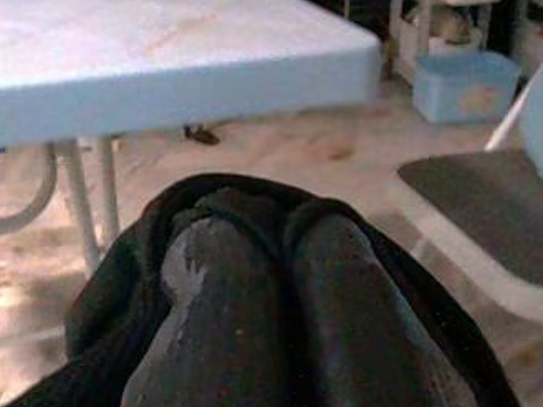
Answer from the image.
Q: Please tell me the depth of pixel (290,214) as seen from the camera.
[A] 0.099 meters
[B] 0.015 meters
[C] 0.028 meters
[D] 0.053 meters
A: A
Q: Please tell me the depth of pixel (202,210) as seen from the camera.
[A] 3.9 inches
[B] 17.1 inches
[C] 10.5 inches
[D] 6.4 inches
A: A
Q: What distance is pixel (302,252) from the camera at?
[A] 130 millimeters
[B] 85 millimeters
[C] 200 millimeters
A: B
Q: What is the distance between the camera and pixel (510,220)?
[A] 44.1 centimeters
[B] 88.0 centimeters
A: B
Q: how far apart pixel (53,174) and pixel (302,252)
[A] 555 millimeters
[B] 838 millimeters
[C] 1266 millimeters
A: B
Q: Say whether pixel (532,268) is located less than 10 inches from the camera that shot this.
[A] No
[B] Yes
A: A
